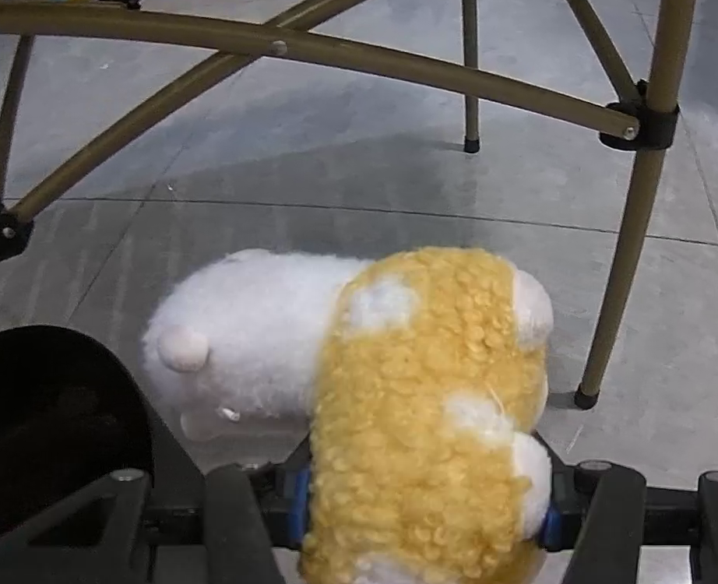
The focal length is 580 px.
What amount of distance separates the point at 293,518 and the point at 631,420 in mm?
505

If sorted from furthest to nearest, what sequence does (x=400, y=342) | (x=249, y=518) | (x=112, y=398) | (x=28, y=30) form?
(x=112, y=398) → (x=28, y=30) → (x=400, y=342) → (x=249, y=518)

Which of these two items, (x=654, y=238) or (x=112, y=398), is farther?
(x=654, y=238)

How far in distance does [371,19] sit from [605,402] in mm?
999

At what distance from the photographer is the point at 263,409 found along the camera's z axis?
0.454 ft

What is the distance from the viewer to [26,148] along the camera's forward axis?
3.365ft

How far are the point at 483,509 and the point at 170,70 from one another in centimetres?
124.1

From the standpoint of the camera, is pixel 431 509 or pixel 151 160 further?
pixel 151 160

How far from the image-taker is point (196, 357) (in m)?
0.137

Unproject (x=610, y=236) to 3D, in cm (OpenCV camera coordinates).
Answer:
(31.2, -7.1, 67.2)

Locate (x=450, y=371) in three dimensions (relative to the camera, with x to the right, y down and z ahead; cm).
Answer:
(1.8, 1.5, 11.1)

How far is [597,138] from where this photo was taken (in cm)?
80.8

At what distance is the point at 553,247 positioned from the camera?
0.669 metres

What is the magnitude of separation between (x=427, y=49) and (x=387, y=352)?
1.072 metres

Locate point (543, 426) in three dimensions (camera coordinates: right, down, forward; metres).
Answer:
(0.174, 0.128, 0.520)

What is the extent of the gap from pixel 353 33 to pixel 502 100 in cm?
99.2

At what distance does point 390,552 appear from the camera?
8.8 centimetres

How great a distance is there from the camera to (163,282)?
2.324 ft

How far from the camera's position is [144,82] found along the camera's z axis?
44.13 inches

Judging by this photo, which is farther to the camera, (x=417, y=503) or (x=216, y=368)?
(x=216, y=368)

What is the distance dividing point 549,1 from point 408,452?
1.384 metres

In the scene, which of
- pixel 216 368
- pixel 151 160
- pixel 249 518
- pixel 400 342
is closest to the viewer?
pixel 249 518

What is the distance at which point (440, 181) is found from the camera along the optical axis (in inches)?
30.50
